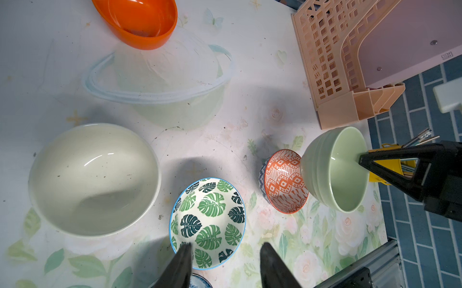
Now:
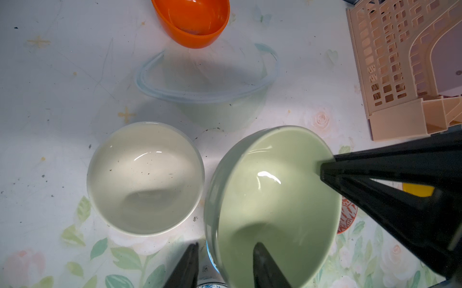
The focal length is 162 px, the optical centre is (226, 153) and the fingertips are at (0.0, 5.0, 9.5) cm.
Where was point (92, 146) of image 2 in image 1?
[37, 154]
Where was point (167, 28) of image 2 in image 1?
[114, 30]
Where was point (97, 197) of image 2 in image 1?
[44, 205]
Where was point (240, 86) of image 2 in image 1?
[196, 85]
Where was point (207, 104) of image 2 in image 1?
[165, 104]
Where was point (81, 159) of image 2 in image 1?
[26, 168]
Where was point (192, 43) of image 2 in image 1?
[143, 44]
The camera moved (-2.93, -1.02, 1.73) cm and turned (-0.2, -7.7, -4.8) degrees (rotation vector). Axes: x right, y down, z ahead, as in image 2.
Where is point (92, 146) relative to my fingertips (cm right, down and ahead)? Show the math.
Same point in image 1: (37, 154)
Lens distortion: small
Without the rotation = (37, 154) rotated by (0.2, 7.7, 4.8) degrees = (82, 140)
Shift in x = 82 - 92 = -10 px
Pixels from centre = 82 - 226 = -144 px
Depth = (focal length · move right - pixels from centre · move ahead) / shift = (162 · (-2.93) - (-144) · 1.73) / (-10) = (-474.66 - (-249.12)) / (-10) = -225.54 / (-10) = 22.6 cm
Right of the camera = (x - centre x) · depth / focal length = (92 - 226) · 22.6 / 162 = -18.7 cm
Down from the camera = (y - centre y) · depth / focal length = (146 - 153) · 22.6 / 162 = -1.0 cm
From the fingertips = (right, down, depth) - fingertips = (-18.7, -1.0, 22.6) - (0.0, 5.0, 9.5) = (-18.7, -6.0, 13.1) cm
Between the fingers? no
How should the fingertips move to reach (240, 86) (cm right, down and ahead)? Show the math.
Same point in image 1: (196, 85)
Lens distortion: small
Without the rotation = (196, 85) rotated by (0.2, 7.7, 4.8) degrees = (224, 84)
Shift in x = 224 - 240 = -16 px
Pixels from centre = 224 - 226 = -2 px
Depth = (focal length · move right - pixels from centre · move ahead) / shift = (162 · (-2.93) - (-2) · 1.73) / (-16) = (-474.66 - (-3.46)) / (-16) = -471.2 / (-16) = 29.4 cm
Right of the camera ≈ 2.5 cm
Down from the camera ≈ -11.5 cm
From the fingertips = (right, down, depth) - fingertips = (2.5, -11.5, 29.4) - (0.0, 5.0, 9.5) = (2.5, -16.5, 19.9) cm
Between the fingers? no
